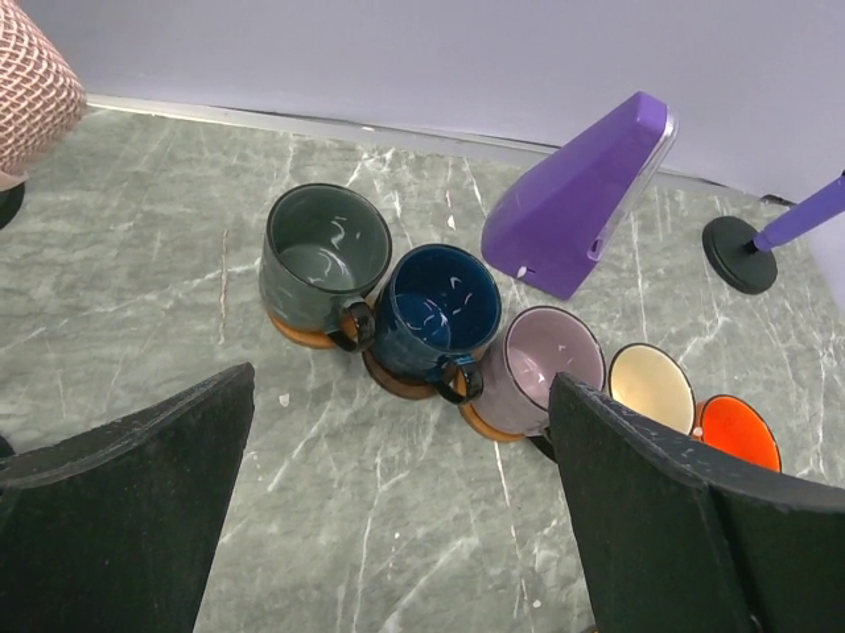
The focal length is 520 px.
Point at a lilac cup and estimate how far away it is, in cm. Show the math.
Location: (547, 342)
Endpoints: (476, 413), (589, 330)
Span in pixels = √((589 − 476)² + (413 − 330)²) = 140 px
Actual span ≈ 11.5 cm
Depth = focal length × actual span ÷ span in pixels = 520 × 11.5 ÷ 140 = 42.7 cm
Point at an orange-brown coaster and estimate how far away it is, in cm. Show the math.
Location: (405, 389)
Endpoints: (363, 362), (427, 397)
Span in pixels = √((427 − 363)² + (397 − 362)²) = 73 px
Actual span ≈ 6.2 cm
Depth = focal length × actual span ÷ span in pixels = 520 × 6.2 ÷ 73 = 44.2 cm
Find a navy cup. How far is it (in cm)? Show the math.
Location: (439, 310)
Endpoints: (421, 381), (454, 247)
Span in pixels = √((454 − 421)² + (381 − 247)²) = 138 px
Actual span ≈ 11.1 cm
Depth = focal length × actual span ÷ span in pixels = 520 × 11.1 ÷ 138 = 41.8 cm
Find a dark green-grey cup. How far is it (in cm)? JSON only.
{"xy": [326, 238], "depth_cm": 42.3}
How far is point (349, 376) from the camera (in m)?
0.431
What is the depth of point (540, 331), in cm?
43.3
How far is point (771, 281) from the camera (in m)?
0.681
